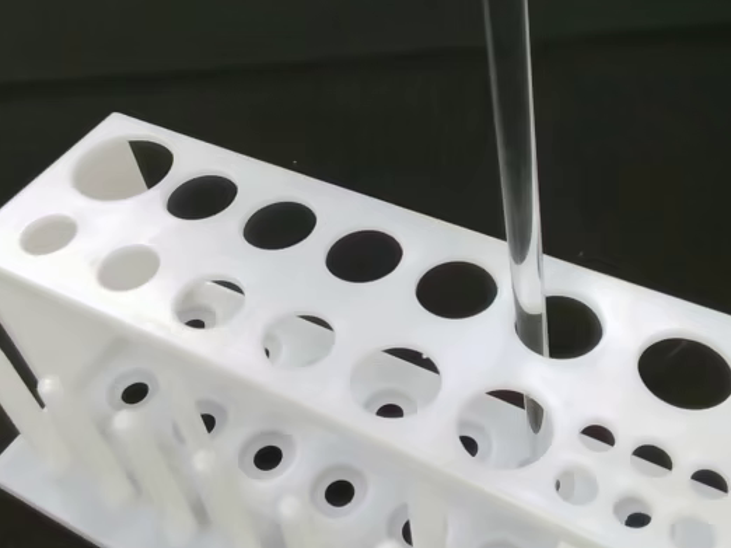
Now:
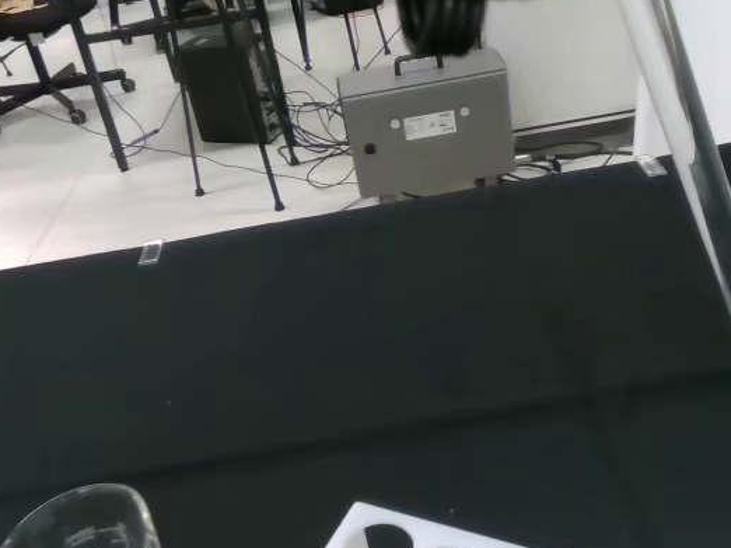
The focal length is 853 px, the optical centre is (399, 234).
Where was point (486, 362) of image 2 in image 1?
[381, 3]
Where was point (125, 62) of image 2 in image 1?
out of view
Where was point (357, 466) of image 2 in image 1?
[195, 105]
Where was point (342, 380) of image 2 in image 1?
[201, 10]
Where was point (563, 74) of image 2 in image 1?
out of view
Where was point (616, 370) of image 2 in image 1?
[536, 23]
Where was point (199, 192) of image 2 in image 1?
out of view
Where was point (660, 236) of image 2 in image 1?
out of view
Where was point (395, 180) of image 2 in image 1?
out of view
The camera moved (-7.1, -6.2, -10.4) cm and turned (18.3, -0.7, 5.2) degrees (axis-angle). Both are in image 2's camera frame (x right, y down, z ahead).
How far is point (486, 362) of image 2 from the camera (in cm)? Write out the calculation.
Same point in image 1: (381, 3)
Lens distortion: small
Without the rotation = (381, 3) rotated by (-18.3, 0.7, -5.2) degrees = (384, 283)
Disparity in x = 384 - 486 = -102 px
Pixels from centre = 384 - 399 = -15 px
Depth = (focal length * move right - pixels from centre * move ahead) / disparity = (853 * (-7.1) - (-15) * (-10.4)) / (-102) = (-6056.3 - 156) / (-102) = -6212.3 / (-102) = 60.9 cm
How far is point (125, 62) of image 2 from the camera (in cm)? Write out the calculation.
Same point in image 1: out of view, so can't triangulate
Depth ≈ 452.3 cm
